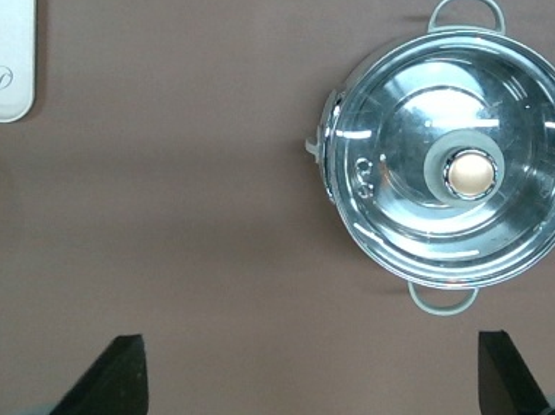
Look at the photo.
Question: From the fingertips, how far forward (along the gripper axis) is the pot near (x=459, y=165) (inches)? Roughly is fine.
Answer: Estimated 12 inches.

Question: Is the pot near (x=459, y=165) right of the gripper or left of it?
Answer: Right!

